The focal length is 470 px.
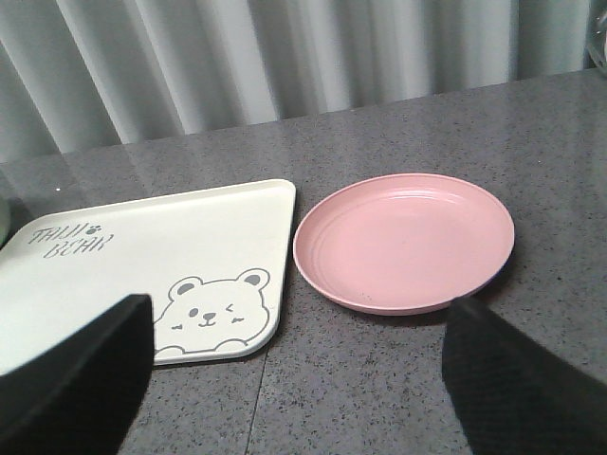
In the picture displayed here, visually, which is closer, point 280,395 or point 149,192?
point 280,395

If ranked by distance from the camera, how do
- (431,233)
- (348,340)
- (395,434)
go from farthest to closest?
(431,233) > (348,340) > (395,434)

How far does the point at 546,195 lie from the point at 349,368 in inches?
10.69

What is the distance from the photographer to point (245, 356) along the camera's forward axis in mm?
385

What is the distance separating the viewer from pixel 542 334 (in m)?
0.344

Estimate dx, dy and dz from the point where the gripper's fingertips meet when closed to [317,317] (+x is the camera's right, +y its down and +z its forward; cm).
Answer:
(1.1, 5.9, 28.1)

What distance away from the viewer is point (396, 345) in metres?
0.361

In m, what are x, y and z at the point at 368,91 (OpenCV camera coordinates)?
(0.105, -0.198, 0.770)

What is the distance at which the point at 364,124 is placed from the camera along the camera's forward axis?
2.299ft

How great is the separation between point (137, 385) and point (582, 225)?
42.9 centimetres

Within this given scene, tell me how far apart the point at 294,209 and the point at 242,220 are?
61mm

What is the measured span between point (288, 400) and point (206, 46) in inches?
23.50

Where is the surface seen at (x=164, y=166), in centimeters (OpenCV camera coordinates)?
(-21.5, -7.2, 72.9)

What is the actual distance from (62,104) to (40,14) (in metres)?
0.148

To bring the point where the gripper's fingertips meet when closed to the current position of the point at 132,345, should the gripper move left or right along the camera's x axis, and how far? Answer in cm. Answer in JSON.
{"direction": "left", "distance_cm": 3.8}

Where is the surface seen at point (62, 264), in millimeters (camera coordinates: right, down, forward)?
(-278, 60, 548)

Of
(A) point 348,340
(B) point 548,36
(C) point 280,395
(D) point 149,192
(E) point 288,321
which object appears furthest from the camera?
(B) point 548,36

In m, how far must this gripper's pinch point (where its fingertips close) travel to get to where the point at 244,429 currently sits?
0.248

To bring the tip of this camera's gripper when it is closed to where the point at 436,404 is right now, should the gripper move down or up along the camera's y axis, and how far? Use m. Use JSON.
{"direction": "down", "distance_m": 0.098}

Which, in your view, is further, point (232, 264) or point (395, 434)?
point (232, 264)

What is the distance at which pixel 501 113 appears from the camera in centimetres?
63.7

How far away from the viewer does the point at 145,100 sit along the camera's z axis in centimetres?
83.0

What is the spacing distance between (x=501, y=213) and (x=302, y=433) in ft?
0.825

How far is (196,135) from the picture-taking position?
2.673 ft

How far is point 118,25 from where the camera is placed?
75.5cm

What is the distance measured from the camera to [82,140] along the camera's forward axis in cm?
87.3

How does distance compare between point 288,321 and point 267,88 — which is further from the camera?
point 267,88
